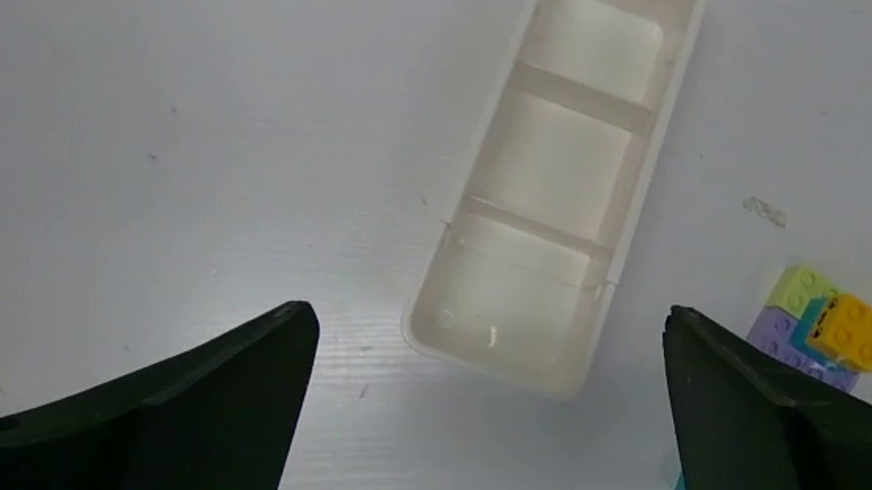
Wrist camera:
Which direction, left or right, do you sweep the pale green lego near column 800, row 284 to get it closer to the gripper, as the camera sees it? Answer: left
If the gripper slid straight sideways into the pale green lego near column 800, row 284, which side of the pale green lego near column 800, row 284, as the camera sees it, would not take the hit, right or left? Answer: right
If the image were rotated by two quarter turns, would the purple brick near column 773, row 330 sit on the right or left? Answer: left
